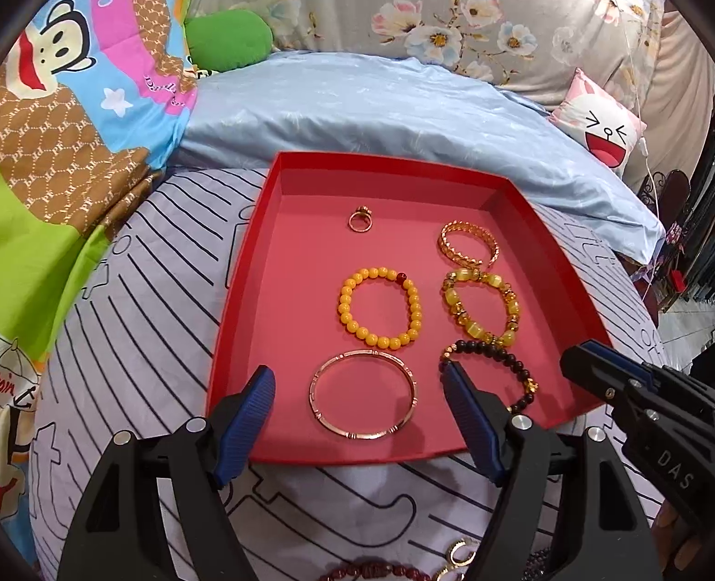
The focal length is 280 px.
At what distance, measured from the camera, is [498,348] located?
0.579ft

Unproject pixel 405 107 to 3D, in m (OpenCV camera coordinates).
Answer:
(0.083, -0.318, 0.415)

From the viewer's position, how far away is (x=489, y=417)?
7.4cm

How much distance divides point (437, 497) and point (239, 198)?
0.30 metres

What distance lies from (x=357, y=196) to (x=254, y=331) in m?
0.17

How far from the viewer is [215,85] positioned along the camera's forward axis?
18.35 inches

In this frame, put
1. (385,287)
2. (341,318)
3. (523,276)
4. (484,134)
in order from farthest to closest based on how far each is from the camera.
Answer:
(484,134), (523,276), (385,287), (341,318)

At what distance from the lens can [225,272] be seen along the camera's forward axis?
0.20 m

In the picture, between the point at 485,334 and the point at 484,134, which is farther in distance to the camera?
the point at 484,134

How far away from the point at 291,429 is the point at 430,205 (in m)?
0.24

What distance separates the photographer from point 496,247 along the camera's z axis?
9.38 inches

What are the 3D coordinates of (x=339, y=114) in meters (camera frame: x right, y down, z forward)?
(-0.026, -0.251, 0.348)

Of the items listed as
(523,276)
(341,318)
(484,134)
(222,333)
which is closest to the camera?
(222,333)

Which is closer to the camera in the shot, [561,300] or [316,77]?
[561,300]

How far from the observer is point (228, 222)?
0.779 feet

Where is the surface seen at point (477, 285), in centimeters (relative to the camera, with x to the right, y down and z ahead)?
(9.9, -0.4, 21.8)

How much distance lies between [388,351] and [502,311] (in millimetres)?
102

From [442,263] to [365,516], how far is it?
194 mm

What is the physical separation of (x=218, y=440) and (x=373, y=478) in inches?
3.77

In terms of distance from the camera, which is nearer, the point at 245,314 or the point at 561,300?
the point at 245,314

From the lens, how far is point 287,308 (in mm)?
186

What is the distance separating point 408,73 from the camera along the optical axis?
0.70 m

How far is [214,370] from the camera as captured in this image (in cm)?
10.7
